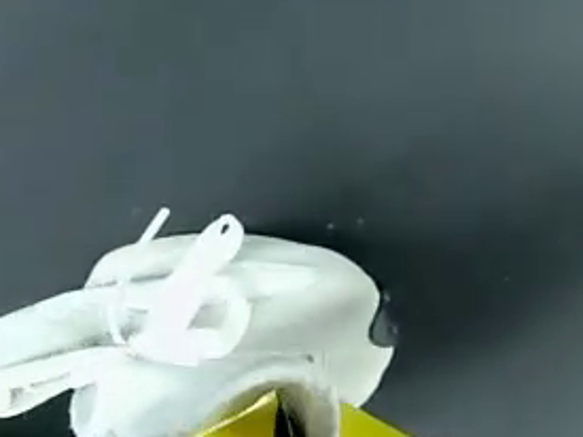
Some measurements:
[INFO] the surface at (399,287) distance from viewpoint: 0.203 metres.
[INFO] the surface at (439,177) camera depth: 0.202 metres.
[INFO] the surface at (450,111) observed depth: 0.202 metres.
[INFO] lens-to-surface at (293,102) distance: 0.194 metres.
[INFO] the surface at (246,147) distance to camera: 0.193 metres.
